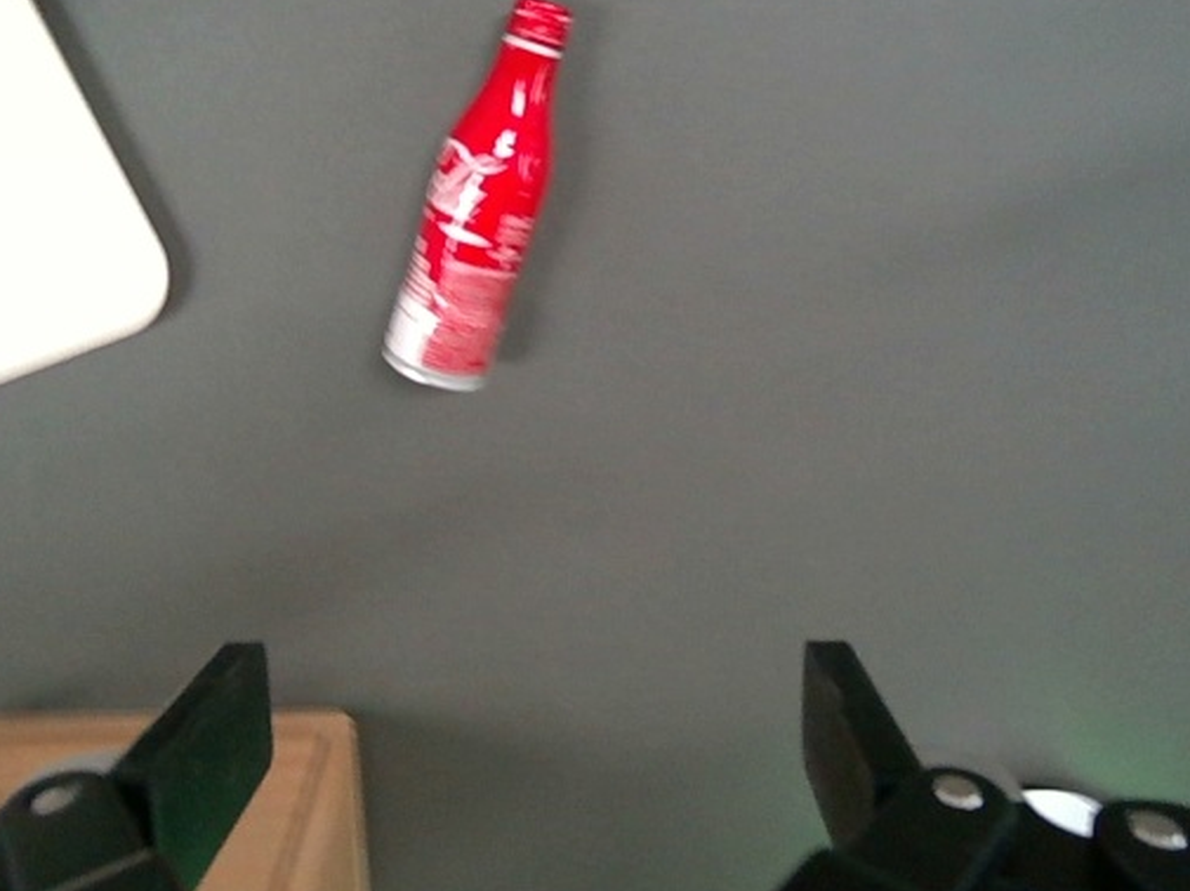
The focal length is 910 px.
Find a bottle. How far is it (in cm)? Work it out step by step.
Location: (491, 175)
Opposite edges: (426, 384), (545, 1)
Size in the image = sqrt((545 - 426)**2 + (384 - 1)**2) = 401 px
Actual size ~ 19.1 cm
Depth = focal length * actual size / size in the image = 910 * 19.1 / 401 = 43.3 cm
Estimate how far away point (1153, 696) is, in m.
0.608
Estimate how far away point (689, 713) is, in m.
0.576
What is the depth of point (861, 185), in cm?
47.9
